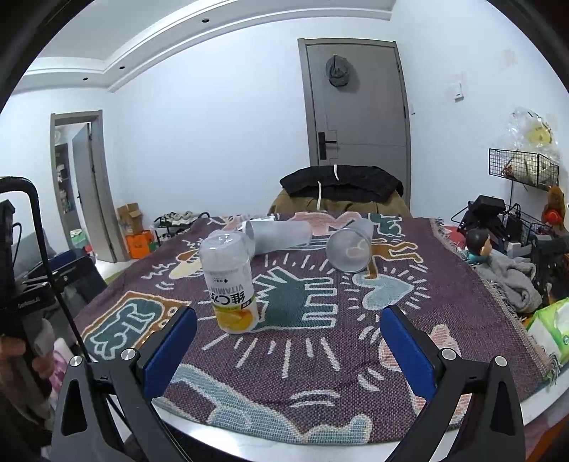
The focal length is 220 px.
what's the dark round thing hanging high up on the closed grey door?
A cap
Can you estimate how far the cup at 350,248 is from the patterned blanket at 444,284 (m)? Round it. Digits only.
0.20
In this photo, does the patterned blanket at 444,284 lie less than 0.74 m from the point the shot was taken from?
Yes.
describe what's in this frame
A gripper with blue pads faces a table covered in a patterned cloth with white and clear plastic containers on it, in a white-walled room with grey doors and clutter around the edges.
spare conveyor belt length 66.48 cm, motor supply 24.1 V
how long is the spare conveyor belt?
66.48 cm
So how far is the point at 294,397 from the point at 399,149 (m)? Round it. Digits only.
1.96
